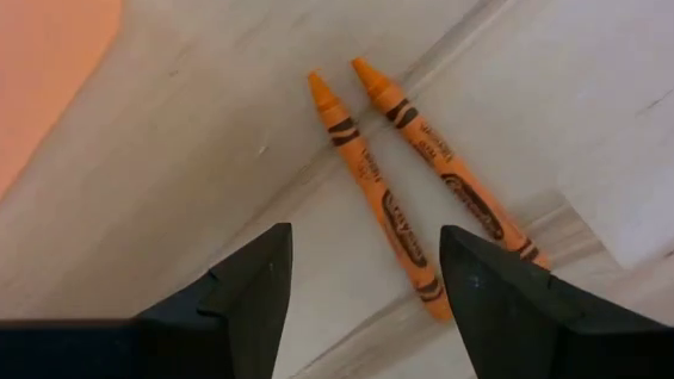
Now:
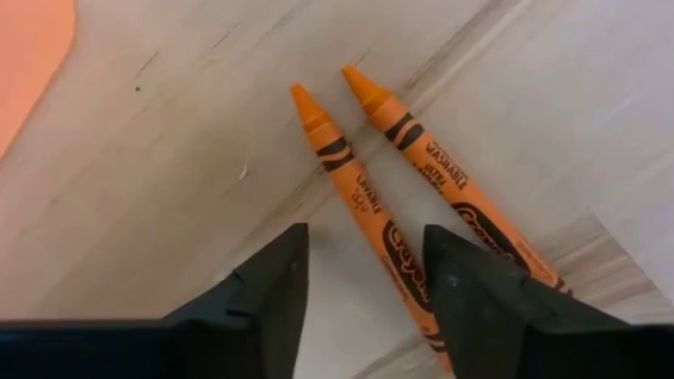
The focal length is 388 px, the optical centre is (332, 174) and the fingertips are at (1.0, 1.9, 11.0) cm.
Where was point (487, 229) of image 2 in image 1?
[469, 195]
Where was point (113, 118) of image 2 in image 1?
[149, 99]
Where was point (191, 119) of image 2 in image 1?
[218, 102]
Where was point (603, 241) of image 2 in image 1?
[563, 209]
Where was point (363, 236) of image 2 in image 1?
[365, 201]
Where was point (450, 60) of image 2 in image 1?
[441, 55]
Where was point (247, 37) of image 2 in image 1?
[271, 32]
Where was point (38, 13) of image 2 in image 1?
[90, 3]
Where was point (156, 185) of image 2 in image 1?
[184, 159]
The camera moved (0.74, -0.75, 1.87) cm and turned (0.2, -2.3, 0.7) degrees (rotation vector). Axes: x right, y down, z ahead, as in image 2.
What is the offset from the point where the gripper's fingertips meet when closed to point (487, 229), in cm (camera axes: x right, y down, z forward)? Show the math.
In image 1: (469, 195)
Lens distortion: small
Corrected for the turn = (469, 195) rotated by (-0.2, 2.3, -0.7) degrees = (487, 195)
Disparity in y = 195 - 229 = -34 px
Pixels from centre = 195 - 174 = 21 px
Depth = (focal length × move down - pixels from centre × move ahead) / disparity = (388 × (-0.75) - 21 × 1.87) / (-34) = (-291 - 39.27) / (-34) = -330.27 / (-34) = 9.7 cm
Right of the camera = (x - centre x) × depth / focal length = (487 - 332) × 9.7 / 388 = 3.9 cm
Down from the camera = (y - centre y) × depth / focal length = (229 - 174) × 9.7 / 388 = 1.4 cm
From the fingertips = (right, down, depth) - fingertips = (3.9, 1.4, 9.7) - (1.0, 1.9, 11.0) = (2.9, -0.5, -1.3) cm
Between the fingers? maybe
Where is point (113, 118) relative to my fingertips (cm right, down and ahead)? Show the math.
In image 1: (149, 99)
Lens distortion: small
Corrected for the turn = (149, 99) rotated by (-0.2, 2.3, -0.7) degrees = (167, 104)
Disparity in x = 167 - 113 = 54 px
Pixels from centre = 167 - 332 = -165 px
Depth = (focal length × move right - pixels from centre × move ahead) / disparity = (388 × 0.74 - (-165) × 1.87) / 54 = (287.12 - (-308.55)) / 54 = 595.67 / 54 = 11.0 cm
Right of the camera = (x - centre x) × depth / focal length = (113 - 332) × 11.0 / 388 = -6.2 cm
Down from the camera = (y - centre y) × depth / focal length = (118 - 174) × 11.0 / 388 = -1.6 cm
From the fingertips = (right, down, depth) - fingertips = (-6.2, -1.6, 11.0) - (1.0, 1.9, 11.0) = (-7.2, -3.5, 0.0) cm
Between the fingers? no
